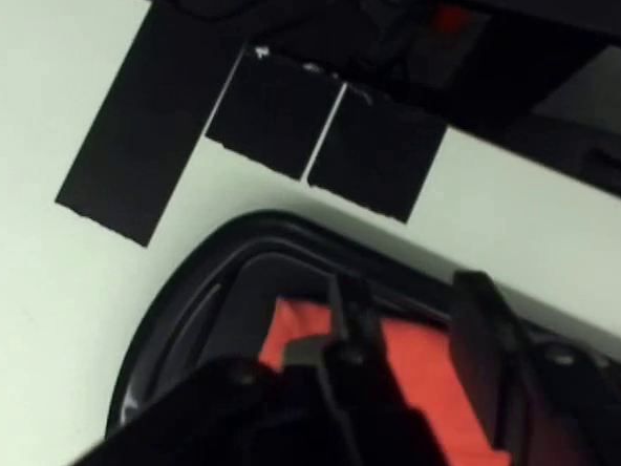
Input: Find out if the black tray seen at (311, 240) is farther than 20 cm from the camera
Output: yes
Input: Straight-line distance, the black tray seen at (311, 240) to point (407, 153)? (Unit: centimeters) Just the number.
Output: 6.2
Input: What distance is there between point (229, 85) and point (103, 27)? (Unit: centimeters) Just the number.
Output: 6.7
Input: Camera-to-point (407, 153) range? (Unit: centimeters) Just the number.
Output: 35.2
Input: Work out how far point (71, 138) is from the camera's viewpoint. (Unit: centimeters) Just the number.
Output: 35.8
